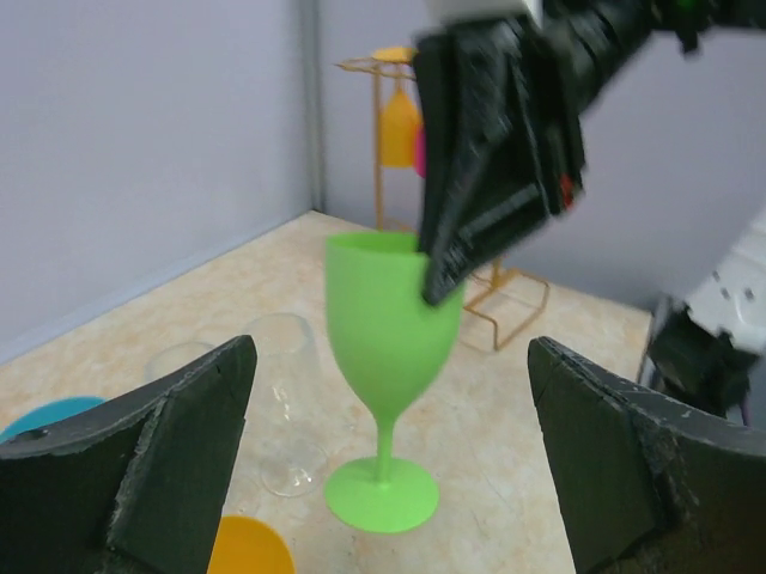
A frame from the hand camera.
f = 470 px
the orange disc at <248, 549> left or right of hand: left
lens-to-orange disc at <248, 549> distance: 0.268 m
